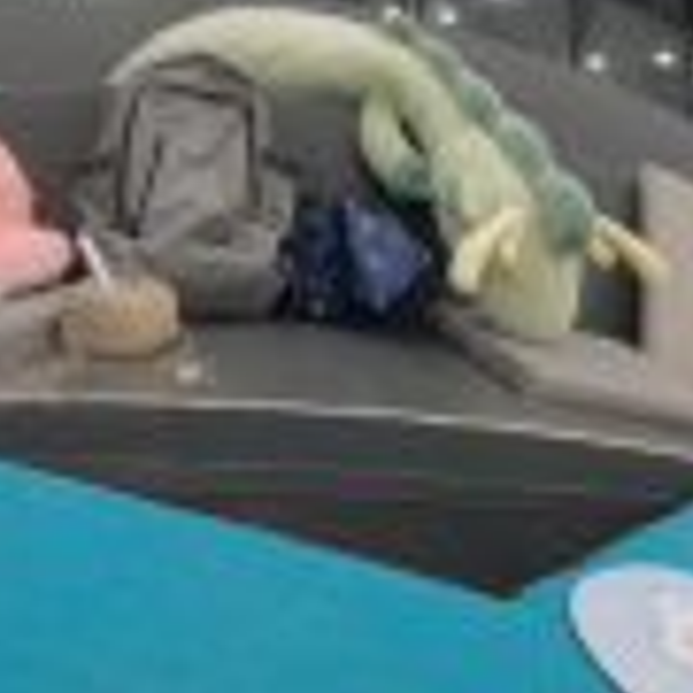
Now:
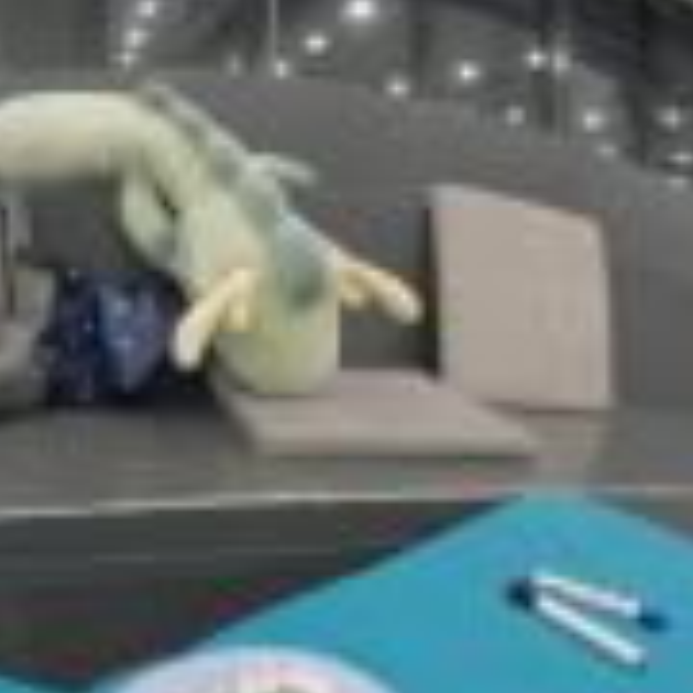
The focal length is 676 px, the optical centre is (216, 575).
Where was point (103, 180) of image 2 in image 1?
[343, 100]
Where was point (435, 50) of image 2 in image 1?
[590, 34]
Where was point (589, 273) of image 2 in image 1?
out of view
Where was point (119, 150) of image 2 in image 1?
[364, 71]
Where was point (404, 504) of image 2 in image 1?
[670, 460]
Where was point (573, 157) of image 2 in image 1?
out of view
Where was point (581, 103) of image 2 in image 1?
out of view
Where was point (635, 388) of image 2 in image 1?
out of view
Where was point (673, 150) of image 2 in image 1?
out of view
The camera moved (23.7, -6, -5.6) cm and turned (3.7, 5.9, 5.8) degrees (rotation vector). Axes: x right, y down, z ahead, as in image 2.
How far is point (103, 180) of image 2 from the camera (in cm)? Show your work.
Match in image 1: (343, 100)
Lens distortion: too large to triangulate
Depth ≈ 105.1 cm
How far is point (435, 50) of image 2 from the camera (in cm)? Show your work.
Match in image 1: (590, 34)
Lens distortion: too large to triangulate
Depth ≈ 220.6 cm
